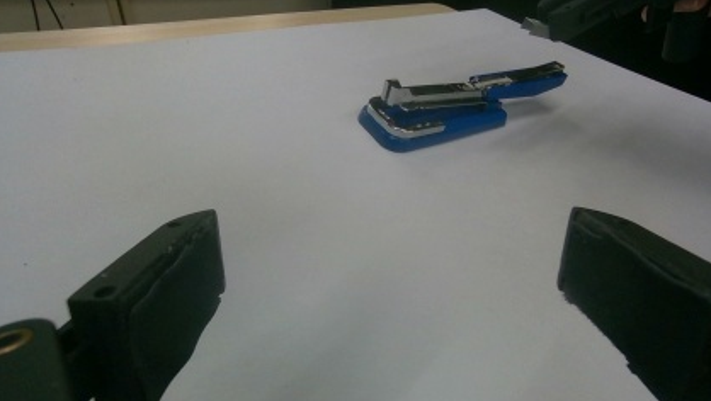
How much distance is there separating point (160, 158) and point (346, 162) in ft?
0.392

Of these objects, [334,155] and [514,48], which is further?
[514,48]

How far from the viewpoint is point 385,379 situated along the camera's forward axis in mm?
156

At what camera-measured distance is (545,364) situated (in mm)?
173

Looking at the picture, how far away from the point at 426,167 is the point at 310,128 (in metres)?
0.093

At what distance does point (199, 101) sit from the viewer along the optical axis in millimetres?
286

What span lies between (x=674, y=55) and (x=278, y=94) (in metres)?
0.336

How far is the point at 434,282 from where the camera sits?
0.646ft

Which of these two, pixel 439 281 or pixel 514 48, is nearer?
pixel 439 281

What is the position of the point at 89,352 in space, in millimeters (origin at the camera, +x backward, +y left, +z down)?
(-58, 43, 24)

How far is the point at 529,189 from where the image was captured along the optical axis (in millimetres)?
272

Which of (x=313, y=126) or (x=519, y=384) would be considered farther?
(x=313, y=126)

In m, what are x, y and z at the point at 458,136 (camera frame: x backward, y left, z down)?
(-0.305, -0.085, -0.053)

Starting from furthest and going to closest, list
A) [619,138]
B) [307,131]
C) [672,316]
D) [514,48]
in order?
1. [514,48]
2. [619,138]
3. [307,131]
4. [672,316]

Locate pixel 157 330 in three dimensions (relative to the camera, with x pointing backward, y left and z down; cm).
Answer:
(-6.5, 3.5, 2.3)

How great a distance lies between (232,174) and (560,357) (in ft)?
0.678

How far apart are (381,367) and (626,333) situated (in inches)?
4.27

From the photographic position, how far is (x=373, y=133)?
28.6cm

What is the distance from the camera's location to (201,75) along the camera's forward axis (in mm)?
314

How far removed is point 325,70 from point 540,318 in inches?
11.02

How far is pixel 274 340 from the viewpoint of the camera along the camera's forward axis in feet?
0.526

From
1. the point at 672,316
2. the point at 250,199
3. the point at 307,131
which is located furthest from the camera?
the point at 307,131

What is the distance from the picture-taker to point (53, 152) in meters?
0.220
